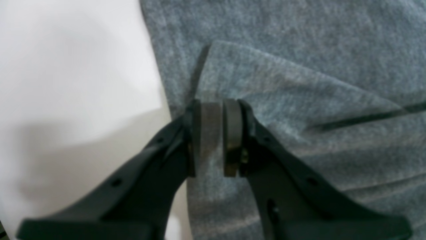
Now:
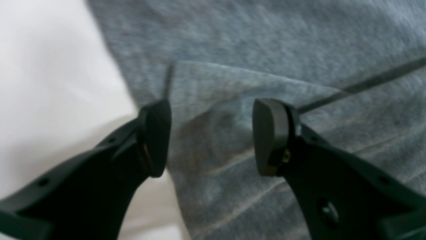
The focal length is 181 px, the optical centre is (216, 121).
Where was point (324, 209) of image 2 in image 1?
on the gripper
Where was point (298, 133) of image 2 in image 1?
on the gripper
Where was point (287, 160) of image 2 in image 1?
on the gripper
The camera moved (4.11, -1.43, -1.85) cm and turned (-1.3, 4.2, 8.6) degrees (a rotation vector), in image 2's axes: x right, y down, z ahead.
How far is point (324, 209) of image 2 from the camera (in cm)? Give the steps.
Match in image 1: it moves with the camera, so can't triangulate
Depth ≈ 6.9 cm
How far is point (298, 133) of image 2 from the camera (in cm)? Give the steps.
Match in image 1: it moves with the camera, so can't triangulate
Depth ≈ 7.7 cm
